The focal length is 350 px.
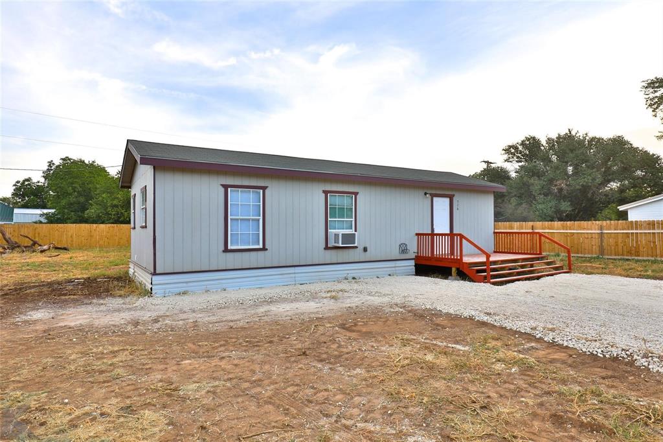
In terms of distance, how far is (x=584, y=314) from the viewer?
554 centimetres

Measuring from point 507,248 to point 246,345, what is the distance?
1036 cm

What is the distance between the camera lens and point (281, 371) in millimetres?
3330

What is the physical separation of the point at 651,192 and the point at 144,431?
34.0 m

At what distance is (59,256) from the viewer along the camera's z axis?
16188 mm

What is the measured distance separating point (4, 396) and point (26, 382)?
0.32m

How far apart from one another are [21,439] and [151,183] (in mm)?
5855

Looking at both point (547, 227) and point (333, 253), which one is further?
point (547, 227)

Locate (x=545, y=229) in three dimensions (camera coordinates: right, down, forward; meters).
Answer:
(10.16, 0.38, 16.86)

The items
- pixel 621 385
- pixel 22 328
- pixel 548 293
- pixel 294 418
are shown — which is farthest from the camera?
pixel 548 293

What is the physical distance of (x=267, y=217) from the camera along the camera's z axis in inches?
328

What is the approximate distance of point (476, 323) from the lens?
5105 millimetres

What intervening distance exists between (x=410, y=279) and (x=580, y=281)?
410 cm

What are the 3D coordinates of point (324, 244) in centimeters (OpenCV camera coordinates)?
(-17, 59, 913)

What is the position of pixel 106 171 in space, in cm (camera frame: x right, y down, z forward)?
(-2799, -616, 4416)

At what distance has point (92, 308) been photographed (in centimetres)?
618

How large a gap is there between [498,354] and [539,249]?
8550 mm

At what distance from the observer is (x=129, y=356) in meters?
3.72

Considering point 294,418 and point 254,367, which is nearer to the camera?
point 294,418

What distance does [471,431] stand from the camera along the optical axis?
7.54 ft

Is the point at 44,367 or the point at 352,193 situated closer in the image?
the point at 44,367

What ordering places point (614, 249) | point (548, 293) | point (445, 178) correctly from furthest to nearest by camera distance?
point (614, 249), point (445, 178), point (548, 293)

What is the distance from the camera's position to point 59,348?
3.99 metres
